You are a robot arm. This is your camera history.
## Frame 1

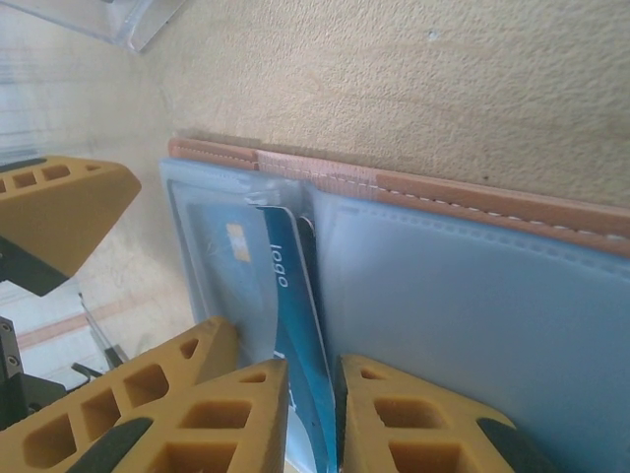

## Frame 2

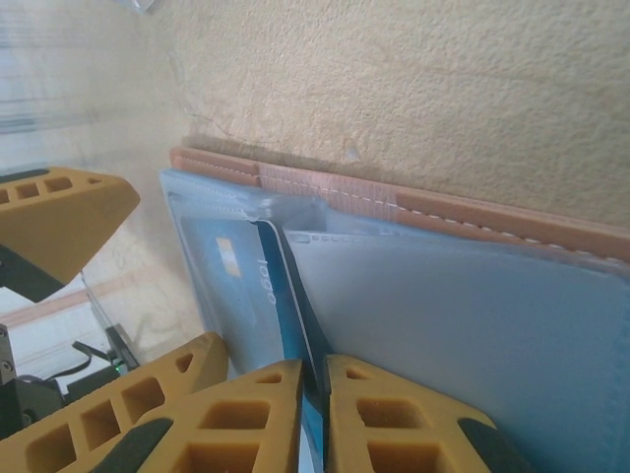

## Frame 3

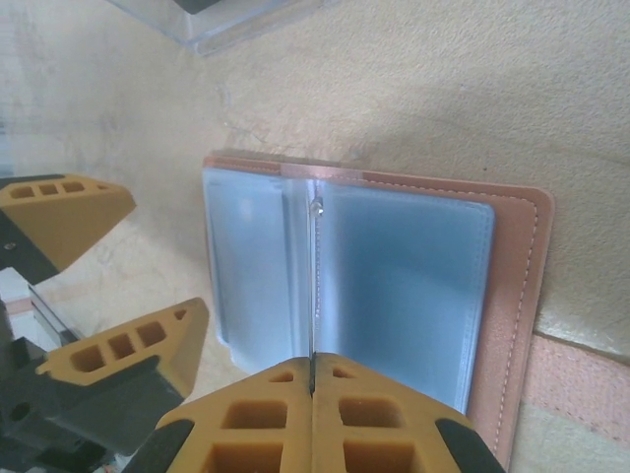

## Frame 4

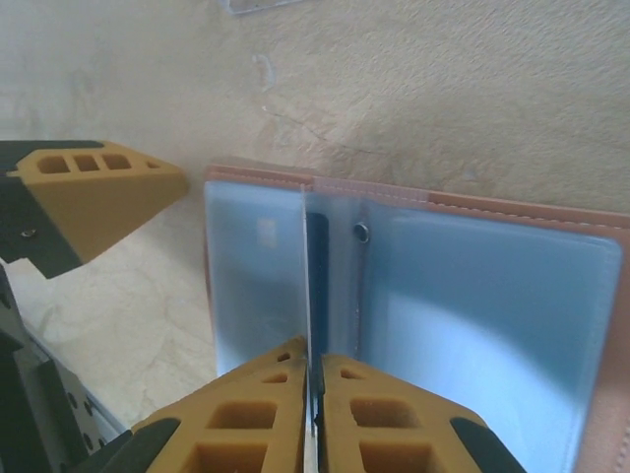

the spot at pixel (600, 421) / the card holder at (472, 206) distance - 2.5 inches
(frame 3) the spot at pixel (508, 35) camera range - 3.9 inches
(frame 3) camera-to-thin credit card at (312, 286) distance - 6.5 inches
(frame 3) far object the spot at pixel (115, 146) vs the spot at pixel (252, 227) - the spot at pixel (115, 146)
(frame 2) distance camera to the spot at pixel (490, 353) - 2.4 inches
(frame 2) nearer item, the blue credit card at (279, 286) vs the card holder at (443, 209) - the card holder
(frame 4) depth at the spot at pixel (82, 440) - 5.1 inches
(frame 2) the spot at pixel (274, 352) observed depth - 4.2 inches
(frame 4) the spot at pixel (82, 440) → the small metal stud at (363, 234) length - 4.6 inches
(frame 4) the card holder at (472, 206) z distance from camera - 4.2 inches
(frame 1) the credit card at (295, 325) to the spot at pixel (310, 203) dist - 1.2 inches
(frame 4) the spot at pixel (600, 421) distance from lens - 3.9 inches
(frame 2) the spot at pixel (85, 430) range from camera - 4.0 inches
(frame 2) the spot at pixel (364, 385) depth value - 2.9 inches
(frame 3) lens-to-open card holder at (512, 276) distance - 4.3 inches
